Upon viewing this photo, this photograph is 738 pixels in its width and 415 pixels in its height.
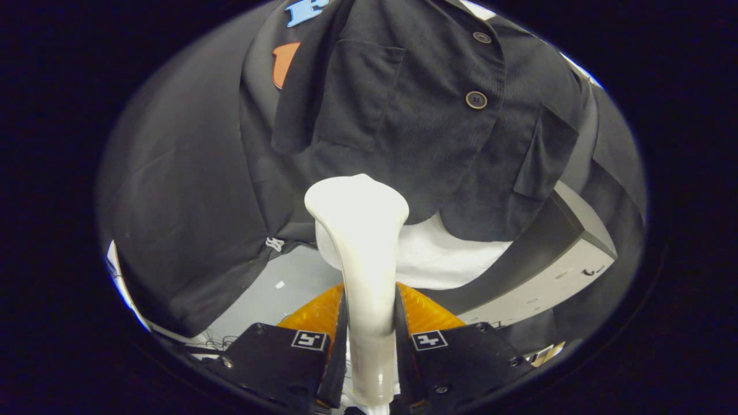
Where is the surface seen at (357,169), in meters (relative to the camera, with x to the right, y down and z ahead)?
(-0.018, -0.058, 0.201)

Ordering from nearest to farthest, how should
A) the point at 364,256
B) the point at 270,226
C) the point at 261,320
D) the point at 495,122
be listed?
the point at 364,256, the point at 495,122, the point at 261,320, the point at 270,226

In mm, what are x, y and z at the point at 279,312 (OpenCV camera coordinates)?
(-557, 664, 875)

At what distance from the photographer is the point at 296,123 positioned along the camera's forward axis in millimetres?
190

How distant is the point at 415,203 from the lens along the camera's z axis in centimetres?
21.2

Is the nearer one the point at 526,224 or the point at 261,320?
the point at 526,224

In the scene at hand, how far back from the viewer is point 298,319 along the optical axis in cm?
8.3

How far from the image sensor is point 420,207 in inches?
8.35

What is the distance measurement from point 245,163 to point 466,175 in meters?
0.879

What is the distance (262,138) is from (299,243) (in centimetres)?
87.0

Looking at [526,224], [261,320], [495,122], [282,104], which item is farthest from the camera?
[261,320]

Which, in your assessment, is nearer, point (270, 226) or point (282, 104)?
point (282, 104)

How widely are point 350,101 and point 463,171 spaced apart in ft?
0.473

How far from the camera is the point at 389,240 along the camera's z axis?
5.05 inches

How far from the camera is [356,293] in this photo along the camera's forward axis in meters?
0.110

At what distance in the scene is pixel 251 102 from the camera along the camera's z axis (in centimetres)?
50.1

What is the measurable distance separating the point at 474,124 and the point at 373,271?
180mm

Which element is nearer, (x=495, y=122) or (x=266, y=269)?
(x=495, y=122)

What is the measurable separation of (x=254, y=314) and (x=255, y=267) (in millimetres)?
379

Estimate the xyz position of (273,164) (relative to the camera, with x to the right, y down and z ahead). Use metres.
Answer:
(-0.477, -0.276, 0.779)

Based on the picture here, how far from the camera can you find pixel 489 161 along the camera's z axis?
0.589 ft

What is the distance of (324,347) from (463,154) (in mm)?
207

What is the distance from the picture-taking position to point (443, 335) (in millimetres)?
62
